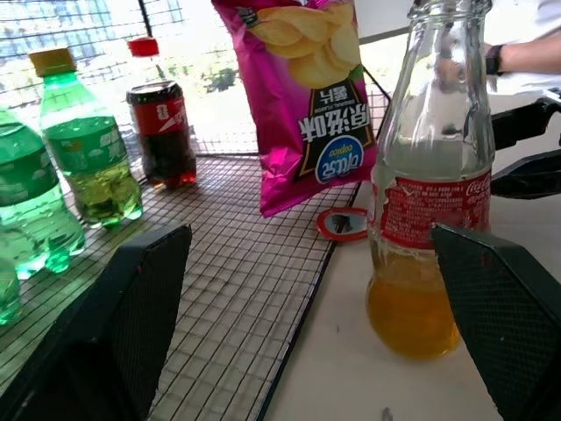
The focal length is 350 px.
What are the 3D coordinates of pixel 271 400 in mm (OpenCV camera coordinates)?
(-4, 101, 183)

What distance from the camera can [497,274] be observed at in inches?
2.79

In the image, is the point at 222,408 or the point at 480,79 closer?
the point at 480,79

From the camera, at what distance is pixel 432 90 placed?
0.498 ft

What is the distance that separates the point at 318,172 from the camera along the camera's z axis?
12.75 inches

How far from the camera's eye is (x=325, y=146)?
31.3 cm

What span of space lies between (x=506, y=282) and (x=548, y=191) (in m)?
0.21

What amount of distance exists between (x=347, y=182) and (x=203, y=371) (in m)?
0.23

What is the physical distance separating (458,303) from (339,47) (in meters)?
0.26

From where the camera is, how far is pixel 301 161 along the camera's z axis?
0.31 m

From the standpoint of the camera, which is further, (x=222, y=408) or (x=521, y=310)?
(x=222, y=408)

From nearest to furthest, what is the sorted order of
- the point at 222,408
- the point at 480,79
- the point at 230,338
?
1. the point at 480,79
2. the point at 222,408
3. the point at 230,338

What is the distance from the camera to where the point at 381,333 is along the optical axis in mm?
206

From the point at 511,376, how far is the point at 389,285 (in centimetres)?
12.8

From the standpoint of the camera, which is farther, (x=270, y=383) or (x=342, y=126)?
(x=342, y=126)

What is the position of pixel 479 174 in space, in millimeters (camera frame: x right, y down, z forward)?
(90, -17, 153)

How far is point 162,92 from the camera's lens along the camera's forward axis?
36.0 cm

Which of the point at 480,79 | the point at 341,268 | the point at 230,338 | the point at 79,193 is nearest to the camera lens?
the point at 480,79

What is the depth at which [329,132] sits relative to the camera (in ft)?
1.01

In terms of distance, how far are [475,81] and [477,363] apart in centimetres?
12.1

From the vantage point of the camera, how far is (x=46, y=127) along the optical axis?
29.0 centimetres

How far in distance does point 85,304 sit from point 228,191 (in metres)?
0.34

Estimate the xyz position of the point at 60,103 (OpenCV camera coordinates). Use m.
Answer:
(-0.185, -0.091, 0.287)
